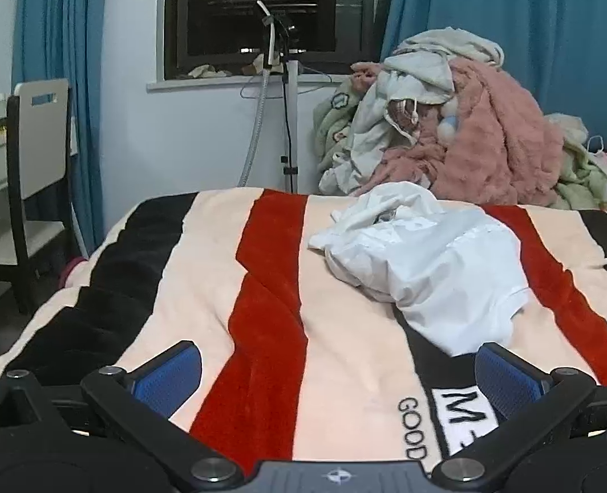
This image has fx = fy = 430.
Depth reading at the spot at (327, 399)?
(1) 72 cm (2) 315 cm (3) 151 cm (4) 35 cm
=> (4)
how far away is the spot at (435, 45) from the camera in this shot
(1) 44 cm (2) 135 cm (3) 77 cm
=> (2)
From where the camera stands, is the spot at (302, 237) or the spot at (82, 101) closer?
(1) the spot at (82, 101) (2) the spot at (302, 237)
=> (2)
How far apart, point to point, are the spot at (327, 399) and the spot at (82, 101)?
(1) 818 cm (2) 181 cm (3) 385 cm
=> (2)
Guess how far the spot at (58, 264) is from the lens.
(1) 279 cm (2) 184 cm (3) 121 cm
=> (2)
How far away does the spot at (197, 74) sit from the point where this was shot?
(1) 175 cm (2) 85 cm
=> (1)
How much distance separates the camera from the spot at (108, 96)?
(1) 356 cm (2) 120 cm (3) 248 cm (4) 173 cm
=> (4)
